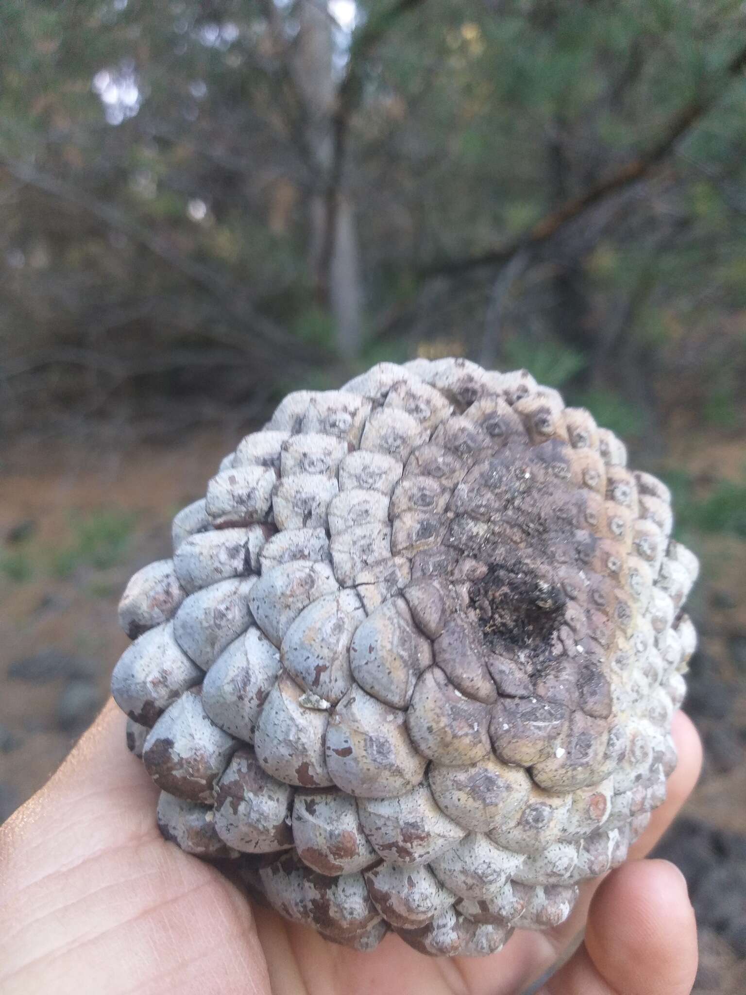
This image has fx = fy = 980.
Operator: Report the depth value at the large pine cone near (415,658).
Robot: 15.1 centimeters
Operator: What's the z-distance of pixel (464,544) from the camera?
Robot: 16.1 centimeters
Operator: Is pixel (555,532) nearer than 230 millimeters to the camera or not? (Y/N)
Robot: Y
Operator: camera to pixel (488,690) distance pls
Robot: 15.3 centimeters
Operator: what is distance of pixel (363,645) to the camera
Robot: 15.0 centimeters
